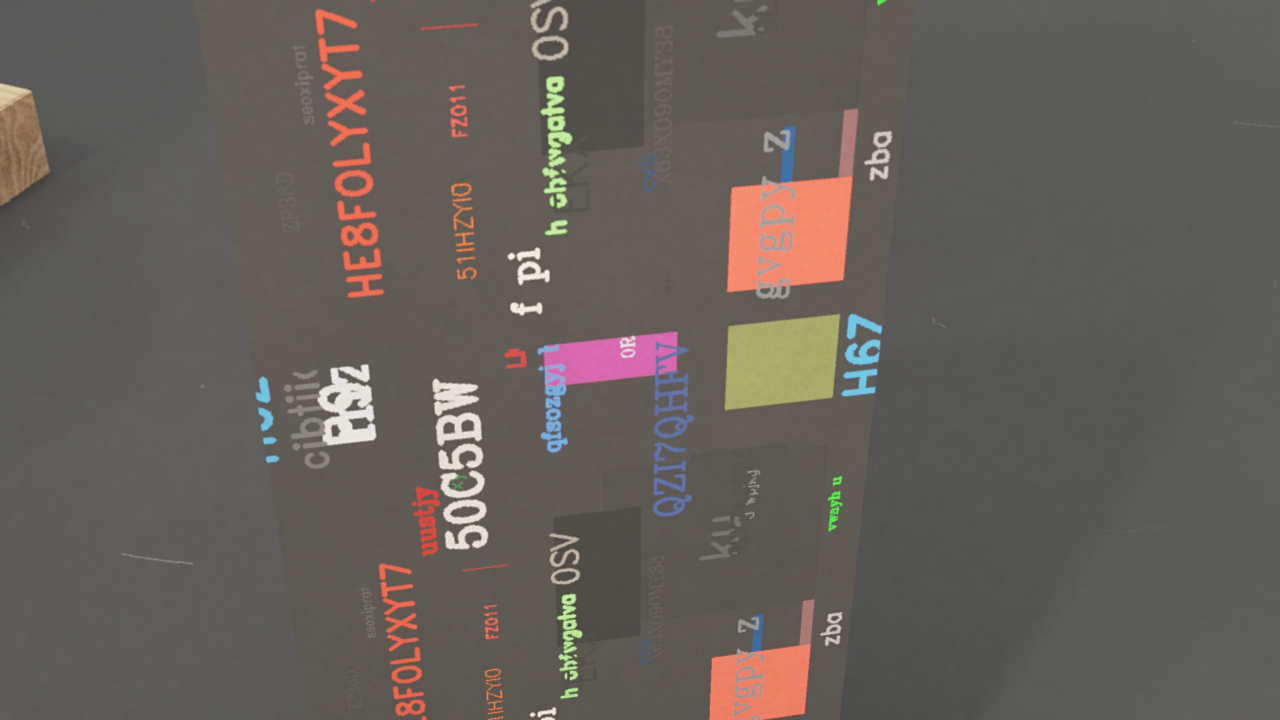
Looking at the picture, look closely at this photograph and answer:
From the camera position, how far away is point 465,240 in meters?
0.172

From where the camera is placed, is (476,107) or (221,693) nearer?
(476,107)

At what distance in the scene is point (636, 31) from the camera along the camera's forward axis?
16.3 cm

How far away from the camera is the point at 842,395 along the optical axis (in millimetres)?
194

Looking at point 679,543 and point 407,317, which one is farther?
point 679,543

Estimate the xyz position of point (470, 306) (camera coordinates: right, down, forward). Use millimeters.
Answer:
(-18, -6, 177)

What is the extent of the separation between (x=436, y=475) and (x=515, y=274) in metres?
0.028

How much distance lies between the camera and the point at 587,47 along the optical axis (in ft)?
0.533

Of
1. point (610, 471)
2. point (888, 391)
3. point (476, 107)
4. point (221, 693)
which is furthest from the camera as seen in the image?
point (888, 391)

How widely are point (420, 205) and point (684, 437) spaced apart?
0.144ft

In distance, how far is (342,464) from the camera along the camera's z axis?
0.186 meters

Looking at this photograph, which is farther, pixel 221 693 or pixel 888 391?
pixel 888 391

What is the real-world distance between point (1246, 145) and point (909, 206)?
0.356ft

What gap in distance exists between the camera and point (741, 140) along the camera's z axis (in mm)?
172

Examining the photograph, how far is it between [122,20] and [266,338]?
0.415 meters

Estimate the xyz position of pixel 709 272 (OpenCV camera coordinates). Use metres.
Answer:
(0.007, -0.009, 0.181)

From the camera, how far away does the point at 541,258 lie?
175mm

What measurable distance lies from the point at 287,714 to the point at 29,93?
22.5 centimetres

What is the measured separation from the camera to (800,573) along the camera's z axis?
209 millimetres

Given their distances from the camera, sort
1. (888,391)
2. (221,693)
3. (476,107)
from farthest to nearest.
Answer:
(888,391) > (221,693) > (476,107)

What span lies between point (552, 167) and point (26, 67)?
0.404 m

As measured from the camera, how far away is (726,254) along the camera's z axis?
180 millimetres

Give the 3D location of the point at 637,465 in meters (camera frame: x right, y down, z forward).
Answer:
(0.000, 0.012, 0.194)
